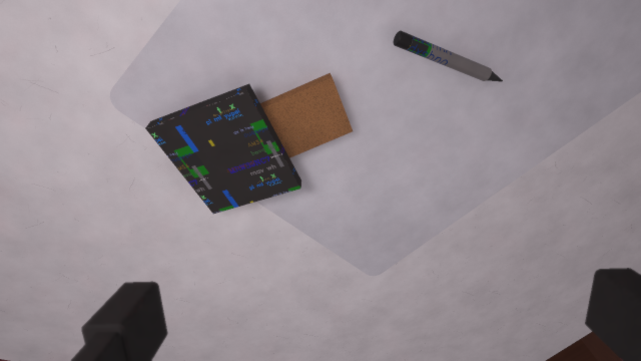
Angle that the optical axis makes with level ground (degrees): 54°
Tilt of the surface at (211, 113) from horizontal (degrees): 10°
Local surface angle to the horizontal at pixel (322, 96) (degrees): 0°
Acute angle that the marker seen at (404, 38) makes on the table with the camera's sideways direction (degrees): 22°
